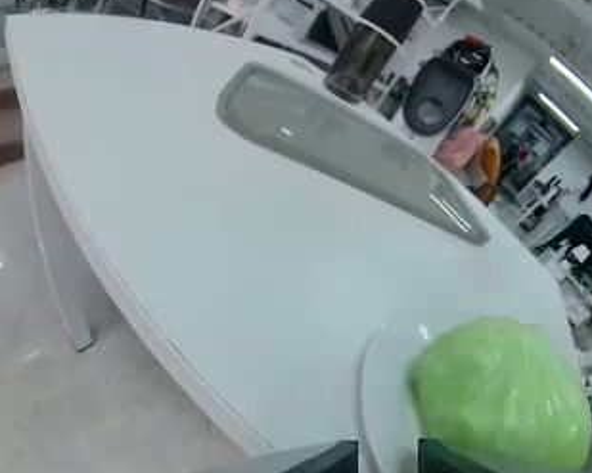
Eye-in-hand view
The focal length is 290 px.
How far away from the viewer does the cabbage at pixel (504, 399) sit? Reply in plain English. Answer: I'd estimate 8.6cm.
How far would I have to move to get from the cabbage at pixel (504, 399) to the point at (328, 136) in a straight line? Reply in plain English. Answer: Straight line: 31.0cm.
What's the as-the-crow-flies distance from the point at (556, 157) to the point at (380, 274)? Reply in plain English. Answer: About 560.1cm.
